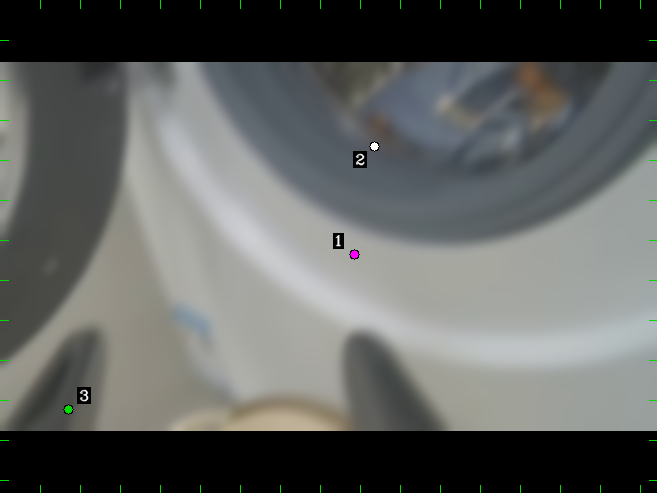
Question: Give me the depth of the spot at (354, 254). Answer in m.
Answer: 0.461 m or so.

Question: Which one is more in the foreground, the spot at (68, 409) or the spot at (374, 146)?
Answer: The nearer one is the spot at (68, 409).

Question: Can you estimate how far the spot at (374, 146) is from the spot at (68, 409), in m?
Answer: Looks like 0.438 m.

